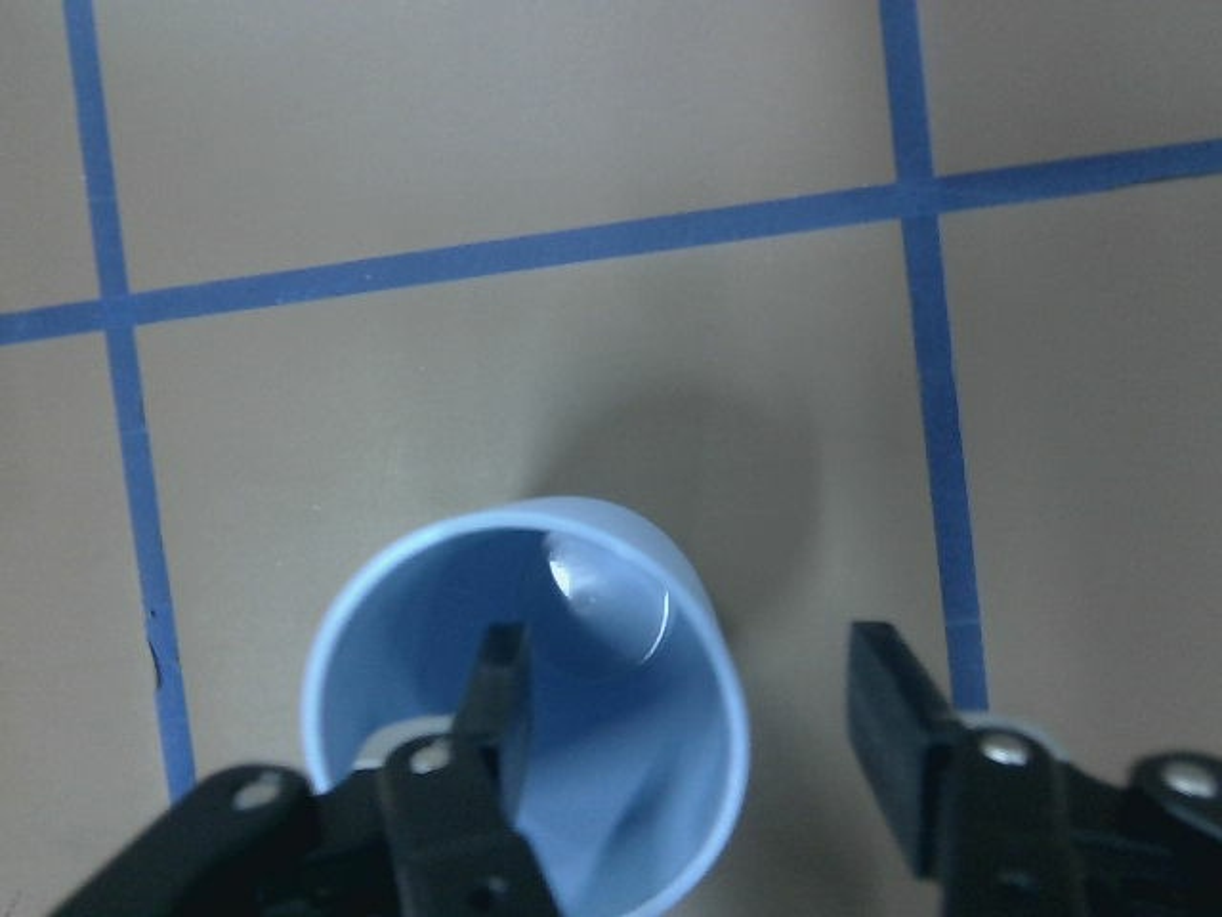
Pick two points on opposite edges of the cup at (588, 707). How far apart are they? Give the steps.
Real size ≈ 8.8 cm
Endpoints: (346, 586), (746, 786)
Apparent size = √((746 - 346)² + (786 - 586)²) = 447 px
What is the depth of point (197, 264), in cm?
27.3
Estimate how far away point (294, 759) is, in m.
0.271
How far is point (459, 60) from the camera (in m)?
0.264
